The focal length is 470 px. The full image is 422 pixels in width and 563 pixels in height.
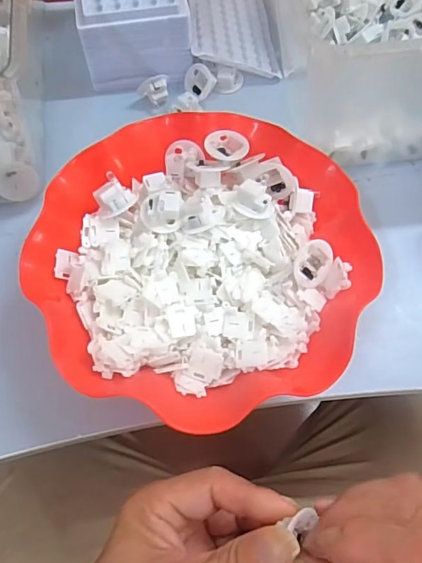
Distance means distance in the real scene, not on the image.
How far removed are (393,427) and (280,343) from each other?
0.914ft

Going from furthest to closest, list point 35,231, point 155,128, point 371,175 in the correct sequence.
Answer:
point 371,175
point 155,128
point 35,231

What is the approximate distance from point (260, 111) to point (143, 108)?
0.369 feet

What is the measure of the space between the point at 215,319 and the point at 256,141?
0.460 ft

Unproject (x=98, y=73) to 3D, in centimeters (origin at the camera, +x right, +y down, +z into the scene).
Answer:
(-10.5, -19.4, 44.0)

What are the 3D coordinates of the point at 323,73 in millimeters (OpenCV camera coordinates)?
(110, -203, 454)

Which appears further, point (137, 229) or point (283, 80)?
point (283, 80)

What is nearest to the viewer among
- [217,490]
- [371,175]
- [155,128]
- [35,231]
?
[217,490]

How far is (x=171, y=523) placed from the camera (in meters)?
0.23

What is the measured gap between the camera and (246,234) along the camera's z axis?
0.33 meters

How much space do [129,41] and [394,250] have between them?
29.3cm

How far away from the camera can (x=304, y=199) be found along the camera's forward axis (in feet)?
1.11

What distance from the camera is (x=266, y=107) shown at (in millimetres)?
447

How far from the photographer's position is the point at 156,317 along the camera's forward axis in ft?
1.01

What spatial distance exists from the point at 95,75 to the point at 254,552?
41.1 centimetres

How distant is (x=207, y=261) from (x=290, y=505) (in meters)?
0.16

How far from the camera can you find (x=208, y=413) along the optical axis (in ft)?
0.89

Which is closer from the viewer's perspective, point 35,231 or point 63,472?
point 35,231

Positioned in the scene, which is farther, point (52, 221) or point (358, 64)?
point (358, 64)

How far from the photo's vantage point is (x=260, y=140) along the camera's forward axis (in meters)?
0.35

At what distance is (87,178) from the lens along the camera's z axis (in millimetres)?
343

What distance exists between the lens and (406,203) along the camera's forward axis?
398 mm

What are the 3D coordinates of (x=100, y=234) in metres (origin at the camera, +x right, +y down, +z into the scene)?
(-0.078, -0.033, 0.333)
